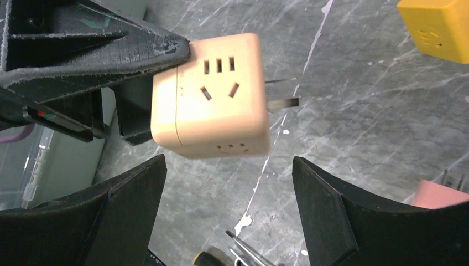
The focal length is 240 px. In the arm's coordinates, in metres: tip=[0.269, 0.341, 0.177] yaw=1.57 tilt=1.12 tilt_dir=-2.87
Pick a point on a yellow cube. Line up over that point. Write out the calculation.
Yellow cube: at (437, 27)
Spot straight below the gripper: (229, 162)
Error right in the picture ~ 0.134 m
Error up in the picture ~ 0.111 m
Picture right, in the arm's axes = (cos(yaw), sin(yaw)) = (cos(1.57), sin(1.57)) = (0.001, 1.000)
Picture up, in the arm's axes = (-sin(yaw), cos(yaw)) = (-1.000, 0.001)
Move = error right * picture right + error up * picture up = 0.134 * (0.001, 1.000) + 0.111 * (-1.000, 0.001) = (-0.111, 0.134) m
Target = tip + move = (0.269, 0.341) + (-0.111, 0.134) = (0.158, 0.475) m
Length of the move = sqrt((-0.111)**2 + 0.134**2) = 0.174 m
Already lined up (within 0.02 m)? 0.174 >= 0.02, so no
